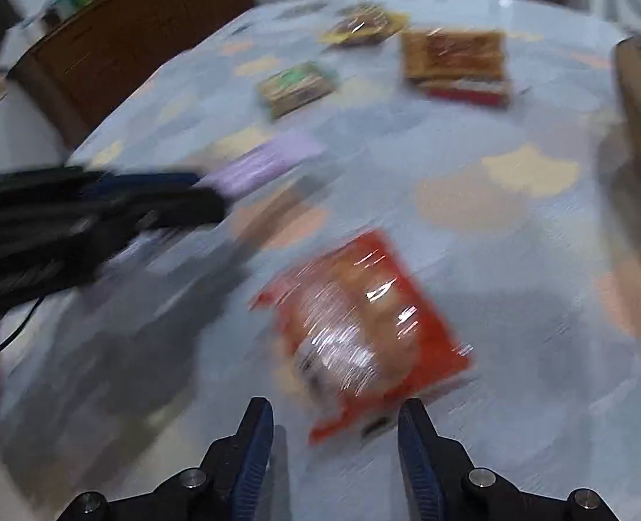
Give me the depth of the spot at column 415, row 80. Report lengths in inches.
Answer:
I'd estimate 9 in.
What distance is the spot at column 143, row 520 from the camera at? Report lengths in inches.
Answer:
2 in or so.
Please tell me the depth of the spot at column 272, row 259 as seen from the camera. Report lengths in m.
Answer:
0.17 m, roughly.
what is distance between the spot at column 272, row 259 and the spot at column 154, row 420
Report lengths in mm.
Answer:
Estimated: 93 mm.
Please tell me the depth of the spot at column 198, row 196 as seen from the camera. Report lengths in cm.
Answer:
It's about 14 cm away.
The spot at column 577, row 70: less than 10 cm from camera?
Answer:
No.
